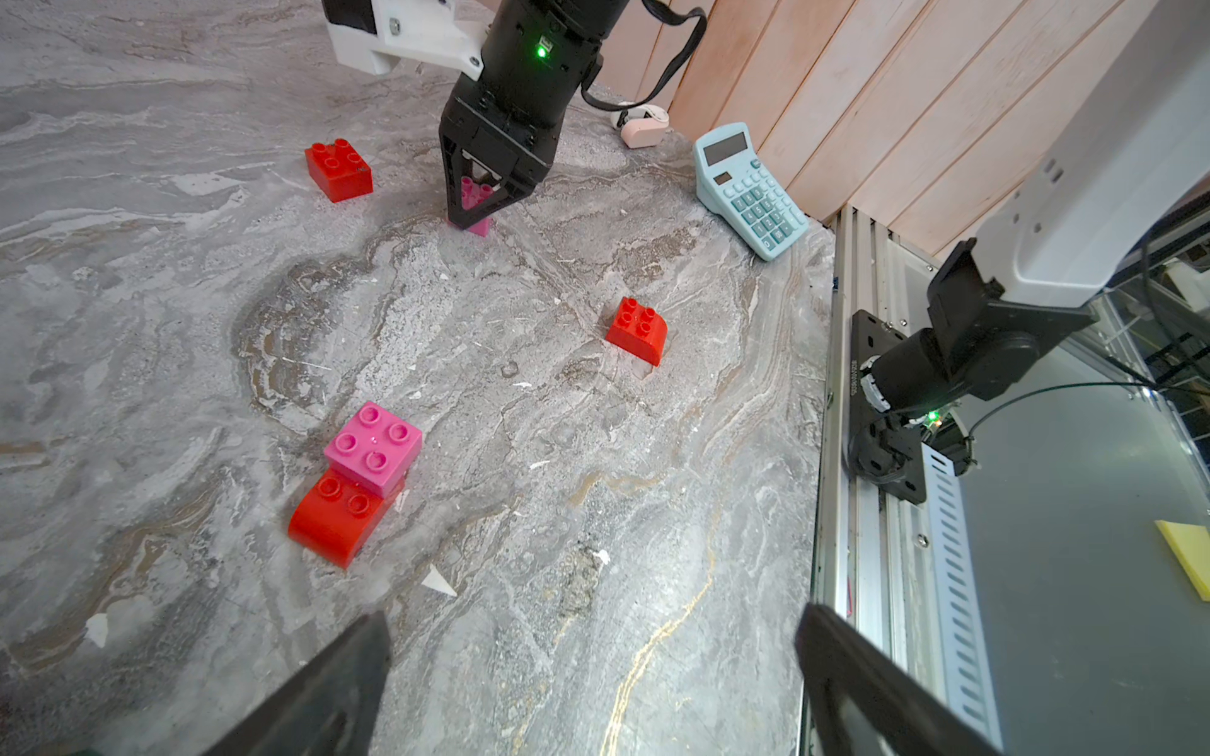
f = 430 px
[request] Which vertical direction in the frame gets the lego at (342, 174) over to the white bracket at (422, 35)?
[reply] up
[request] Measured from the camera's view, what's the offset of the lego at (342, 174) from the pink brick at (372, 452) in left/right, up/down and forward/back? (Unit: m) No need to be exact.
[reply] left 0.08 m; up 0.17 m; forward 0.10 m
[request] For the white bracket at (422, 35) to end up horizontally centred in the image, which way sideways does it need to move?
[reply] right
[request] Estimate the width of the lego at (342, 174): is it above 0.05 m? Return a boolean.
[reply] false
